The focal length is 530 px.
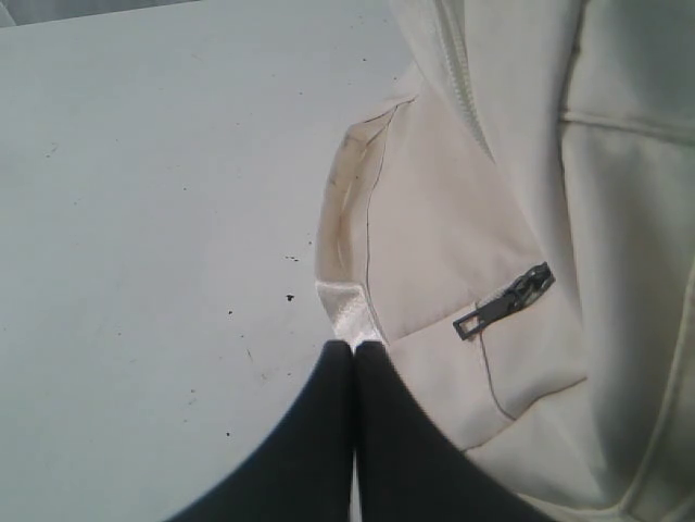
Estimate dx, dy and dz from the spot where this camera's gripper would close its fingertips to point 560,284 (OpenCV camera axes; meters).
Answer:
(0.057, -0.019, 0.028)

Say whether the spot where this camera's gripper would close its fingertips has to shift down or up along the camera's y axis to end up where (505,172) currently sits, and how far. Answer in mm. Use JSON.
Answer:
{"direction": "up", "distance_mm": 49}

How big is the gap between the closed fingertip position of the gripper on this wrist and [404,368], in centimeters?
9.8

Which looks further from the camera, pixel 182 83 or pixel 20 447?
pixel 182 83

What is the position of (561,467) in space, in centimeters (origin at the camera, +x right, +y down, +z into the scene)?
(6.2, 6.6, 15.5)

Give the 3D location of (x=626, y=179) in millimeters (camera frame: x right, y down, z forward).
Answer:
(62, -13, 119)

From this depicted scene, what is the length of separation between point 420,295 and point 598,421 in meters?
0.099

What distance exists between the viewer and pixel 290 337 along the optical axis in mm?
270

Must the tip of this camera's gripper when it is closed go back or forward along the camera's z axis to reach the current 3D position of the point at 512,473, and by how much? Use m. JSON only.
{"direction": "forward", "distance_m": 0.049}

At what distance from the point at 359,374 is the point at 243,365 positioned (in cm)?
17.4

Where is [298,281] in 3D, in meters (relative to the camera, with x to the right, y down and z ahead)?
(-0.027, 0.025, 0.298)

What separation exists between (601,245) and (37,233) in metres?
0.343

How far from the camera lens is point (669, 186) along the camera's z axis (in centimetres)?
11.5

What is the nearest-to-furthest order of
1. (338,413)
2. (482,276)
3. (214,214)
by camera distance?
(338,413) → (482,276) → (214,214)

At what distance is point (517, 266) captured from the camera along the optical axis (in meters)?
0.205

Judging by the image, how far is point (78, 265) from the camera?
0.323 metres

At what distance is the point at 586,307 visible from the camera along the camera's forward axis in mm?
132

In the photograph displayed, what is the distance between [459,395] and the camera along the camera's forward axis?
189 mm

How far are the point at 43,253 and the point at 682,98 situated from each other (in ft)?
1.123

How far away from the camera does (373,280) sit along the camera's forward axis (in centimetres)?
25.0

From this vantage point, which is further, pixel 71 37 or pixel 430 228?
pixel 71 37

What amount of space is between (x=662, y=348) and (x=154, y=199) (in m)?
0.319

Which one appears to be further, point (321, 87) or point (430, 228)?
point (321, 87)

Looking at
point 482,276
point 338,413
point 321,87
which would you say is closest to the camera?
point 338,413

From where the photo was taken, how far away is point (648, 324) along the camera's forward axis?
0.410 ft

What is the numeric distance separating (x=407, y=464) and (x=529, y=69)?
0.314 ft

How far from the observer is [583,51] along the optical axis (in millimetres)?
117
